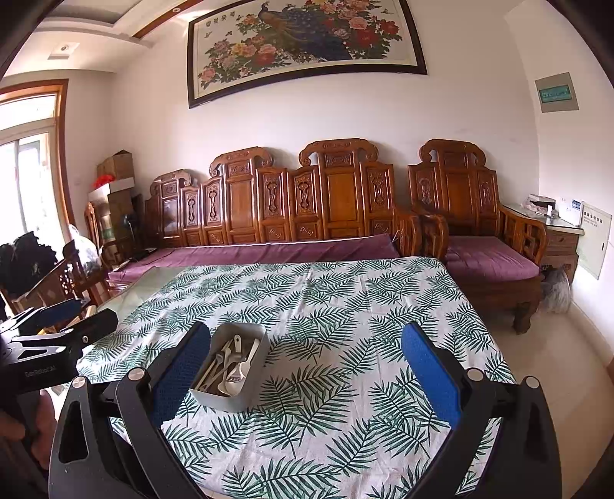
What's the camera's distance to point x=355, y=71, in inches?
46.8 in or so.

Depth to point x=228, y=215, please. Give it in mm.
It's roughly 1654 mm from the lens.

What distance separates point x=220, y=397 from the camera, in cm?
It's roughly 33.0 cm from the lens.

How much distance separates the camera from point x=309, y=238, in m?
Estimated at 1.565 m.

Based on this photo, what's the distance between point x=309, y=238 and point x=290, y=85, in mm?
About 1107 mm.

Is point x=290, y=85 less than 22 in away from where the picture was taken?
No

